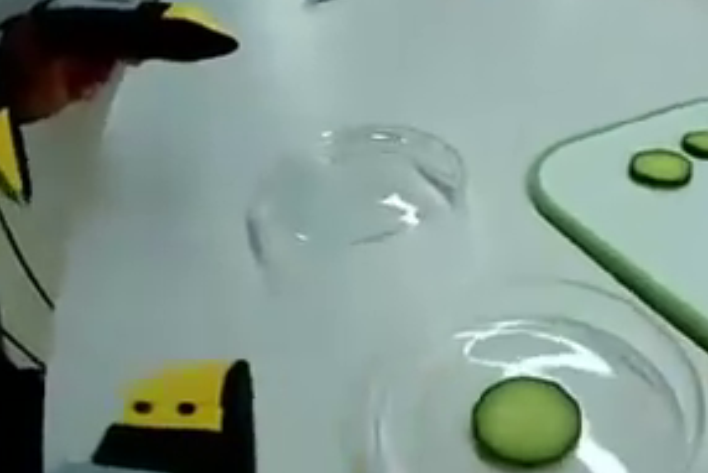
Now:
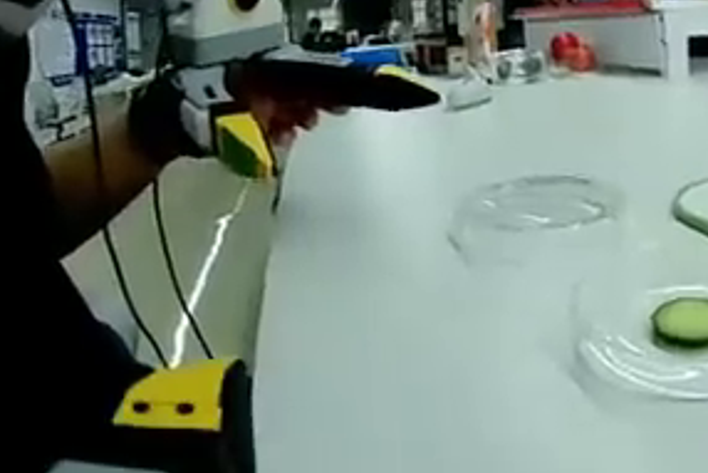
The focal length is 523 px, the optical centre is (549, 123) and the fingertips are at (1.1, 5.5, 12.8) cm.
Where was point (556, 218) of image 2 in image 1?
[385, 202]
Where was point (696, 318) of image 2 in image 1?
[533, 417]
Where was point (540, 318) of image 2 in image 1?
[344, 380]
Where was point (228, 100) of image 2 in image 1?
out of view
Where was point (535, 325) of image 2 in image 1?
[337, 393]
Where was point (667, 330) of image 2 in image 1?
[491, 438]
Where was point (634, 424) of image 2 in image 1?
out of view
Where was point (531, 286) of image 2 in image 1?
[340, 317]
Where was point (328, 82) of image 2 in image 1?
[118, 32]
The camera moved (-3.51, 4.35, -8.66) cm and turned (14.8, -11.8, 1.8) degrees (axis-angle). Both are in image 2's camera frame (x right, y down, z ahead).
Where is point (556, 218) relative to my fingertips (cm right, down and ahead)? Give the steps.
Match in image 1: (385, 202)
Lens distortion: small
Corrected for the turn = (385, 202) rotated by (-14.8, 11.8, -1.8) degrees = (495, 347)
Parallax in y = 347 - 218 = 129 px
Pixels from centre = 347 - 123 = 224 px
Depth = (focal length * move down - pixels from centre * move ahead) / parallax = (523 * 4.35 - 224 * (-8.66)) / 129 = (2275.05 - (-1939.84)) / 129 = 4214.89 / 129 = 32.7 cm
Right of the camera = (x - centre x) * depth / focal length = (556 - 549) * 32.7 / 523 = 0.4 cm
Down from the camera = (y - centre y) * depth / focal length = (218 - 123) * 32.7 / 523 = 5.9 cm
Offset = (right, down, depth) - fingertips = (0.4, 5.9, 32.7) - (1.1, 5.5, 12.8) = (-0.7, 0.4, 19.9) cm
Between the fingers? no
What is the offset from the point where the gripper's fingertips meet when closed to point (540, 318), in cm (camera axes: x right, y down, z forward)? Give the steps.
Match in image 1: (344, 380)
Lens distortion: too large to triangulate
Estimated depth ~ 21.9 cm
Right of the camera ~ -0.4 cm
Down from the camera ~ 8.6 cm
Offset = (right, down, depth) - fingertips = (-0.4, 8.6, 21.9) - (1.1, 5.5, 12.8) = (-1.5, 3.1, 9.1) cm
Between the fingers? no
